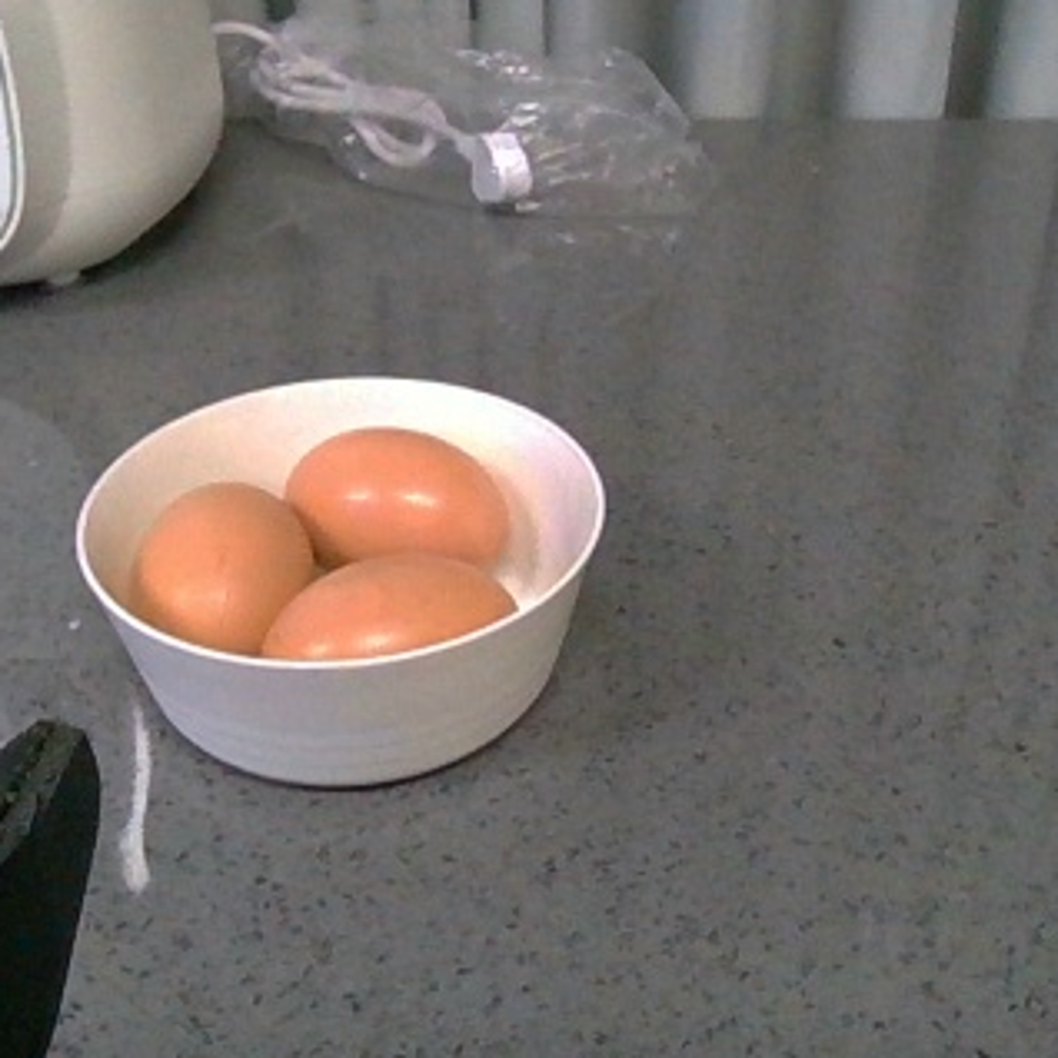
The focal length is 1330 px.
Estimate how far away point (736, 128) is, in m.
0.706
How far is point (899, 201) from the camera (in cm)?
60.7
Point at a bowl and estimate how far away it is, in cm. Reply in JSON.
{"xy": [384, 720], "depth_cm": 26.6}
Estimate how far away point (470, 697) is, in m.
0.273
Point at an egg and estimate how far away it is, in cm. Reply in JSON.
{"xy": [400, 603], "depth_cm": 27.3}
